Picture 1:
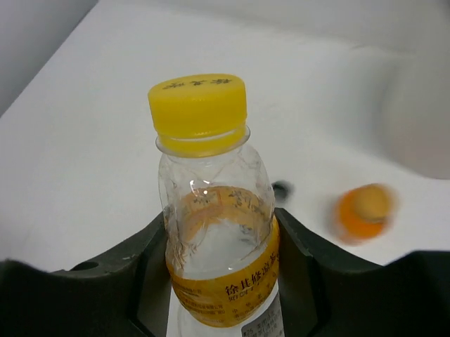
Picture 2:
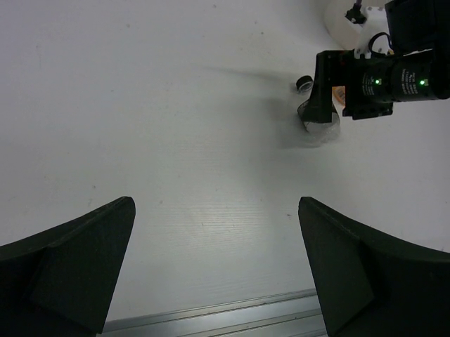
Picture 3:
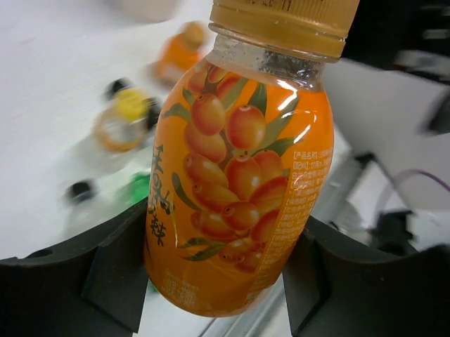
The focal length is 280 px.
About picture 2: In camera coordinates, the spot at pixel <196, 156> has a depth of 42.5cm.
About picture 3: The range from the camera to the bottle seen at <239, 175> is 7.6cm.
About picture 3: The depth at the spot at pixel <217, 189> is 7.9cm.
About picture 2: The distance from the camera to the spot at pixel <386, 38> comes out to 35.7cm.
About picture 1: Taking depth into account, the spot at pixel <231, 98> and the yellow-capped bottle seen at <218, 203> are 3.7cm apart.
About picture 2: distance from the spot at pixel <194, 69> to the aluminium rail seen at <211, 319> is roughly 38.9cm
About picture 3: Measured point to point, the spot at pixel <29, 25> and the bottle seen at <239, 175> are 47.7cm apart.
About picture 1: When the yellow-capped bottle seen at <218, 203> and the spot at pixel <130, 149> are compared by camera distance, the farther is the spot at pixel <130, 149>.
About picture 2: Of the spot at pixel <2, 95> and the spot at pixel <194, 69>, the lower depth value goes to the spot at pixel <2, 95>.
